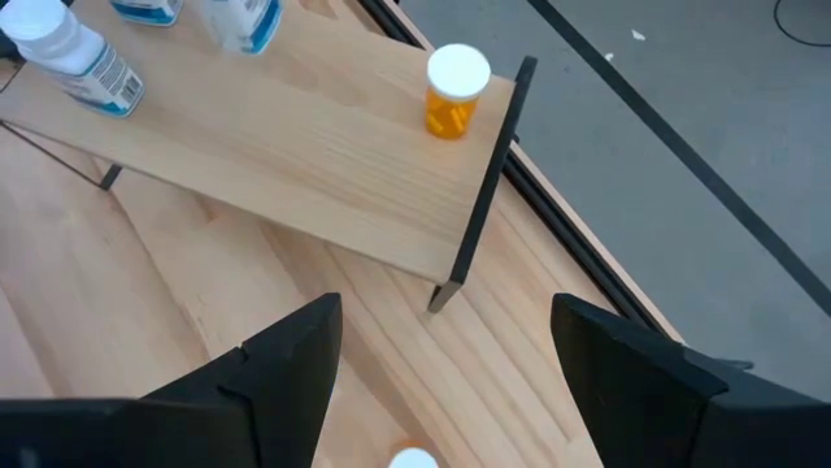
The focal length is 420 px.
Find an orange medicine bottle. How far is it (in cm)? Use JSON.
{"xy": [457, 64], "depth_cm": 29.9}
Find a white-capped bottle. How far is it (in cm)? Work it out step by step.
Pixel: (59, 44)
Edge pixels: (52, 76), (91, 31)
Size in pixels = √((91 - 52)² + (76 - 31)²) = 60 px
Real size ≈ 4.3 cm
Distance from the camera = focal length · real size / size in pixels = 420 · 4.3 / 60 = 30.1 cm
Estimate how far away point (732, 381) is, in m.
0.062
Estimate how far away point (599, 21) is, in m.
1.678
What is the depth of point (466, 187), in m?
0.345
